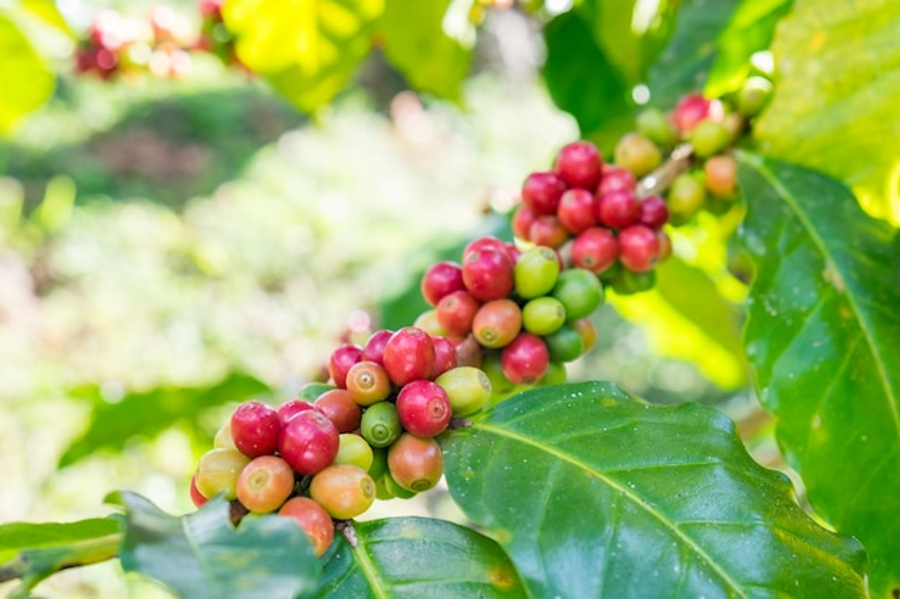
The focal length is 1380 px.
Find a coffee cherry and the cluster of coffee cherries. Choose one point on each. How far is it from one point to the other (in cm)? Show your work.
Coffee cherry: pixel (309, 441), depth ≈ 27.4 cm
Cluster of coffee cherries: pixel (344, 435), depth ≈ 28.9 cm
Offset across the image ≈ 0.6 cm
Depth offset = 28.9 − 27.4 = 1.5 cm
Straight-line distance = √(offset across the image² + depth offset²) = √(0.6² + 1.5²) = 1.6 cm
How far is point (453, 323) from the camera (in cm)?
33.3
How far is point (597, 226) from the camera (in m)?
0.369
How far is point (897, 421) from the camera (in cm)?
32.1
